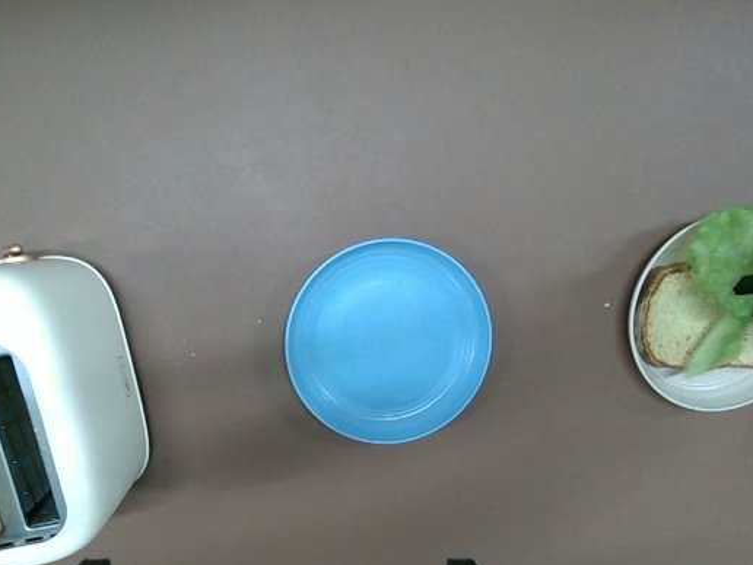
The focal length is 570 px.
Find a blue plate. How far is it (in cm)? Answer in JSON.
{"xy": [388, 327], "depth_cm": 55.3}
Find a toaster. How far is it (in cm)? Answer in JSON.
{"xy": [25, 327], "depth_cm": 38.3}
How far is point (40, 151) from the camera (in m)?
0.508
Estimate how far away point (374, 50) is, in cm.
50.7
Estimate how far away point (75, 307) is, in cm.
43.6
